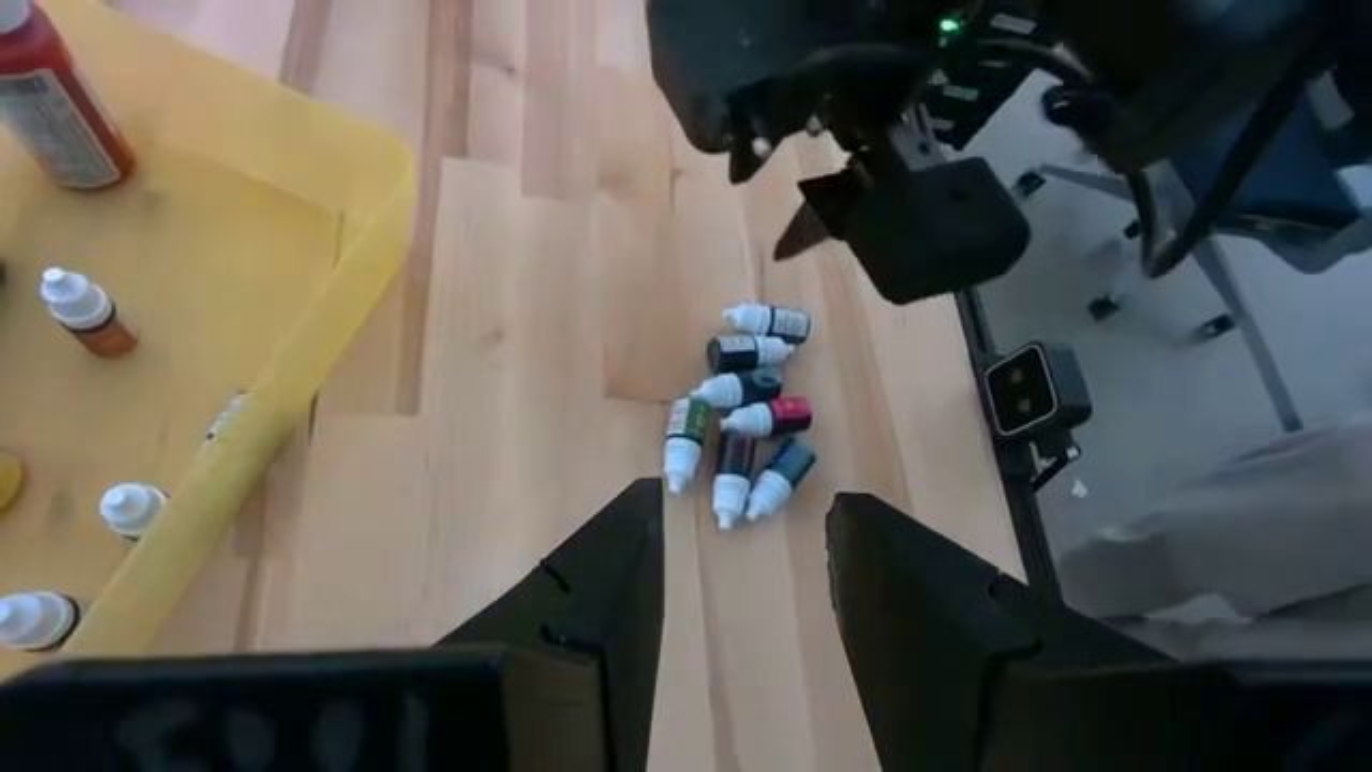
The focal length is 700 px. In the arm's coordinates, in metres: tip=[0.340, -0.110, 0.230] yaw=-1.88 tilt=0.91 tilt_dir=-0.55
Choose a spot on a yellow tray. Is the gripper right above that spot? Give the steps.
Yellow tray: pixel (241, 249)
Spot straight below the gripper: (563, 686)
Gap right in the picture ≈ -0.174 m
Gap up in the picture ≈ 0.186 m
Picture right, in the arm's axes = (cos(yaw), sin(yaw)) = (cos(-1.88), sin(-1.88)) = (-0.304, -0.953)
Picture up, in the arm's axes = (-sin(yaw), cos(yaw)) = (0.953, -0.304)
Move = gap right × picture right + gap up × picture up = -0.174 × (-0.304, -0.953) + 0.186 × (0.953, -0.304) = (0.230, 0.109) m
Goal = tip + move = (0.340, -0.110) + (0.230, 0.109) = (0.570, -0.001) m
Distance to move = √(0.230² + 0.109²) = 0.255 m
Lined up (within 0.02 m)? 0.255 ≥ 0.02, so no
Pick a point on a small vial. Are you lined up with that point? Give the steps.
Small vial: pixel (787, 468)
Spot straight below the gripper: (563, 686)
Gap right in the picture ≈ 0.098 m
Gap up in the picture ≈ 0.102 m
Picture right, in the arm's axes = (cos(yaw), sin(yaw)) = (cos(-1.88), sin(-1.88)) = (-0.304, -0.953)
Picture up, in the arm's axes = (-sin(yaw), cos(yaw)) = (0.953, -0.304)
Move = gap right × picture right + gap up × picture up = 0.098 × (-0.304, -0.953) + 0.102 × (0.953, -0.304) = (0.067, -0.124) m
Goal = tip + move = (0.340, -0.110) + (0.067, -0.124) = (0.407, -0.234) m
Distance to move = √(0.067² + (-0.124)²) = 0.141 m
Lined up (within 0.02 m)? 0.141 ≥ 0.02, so no
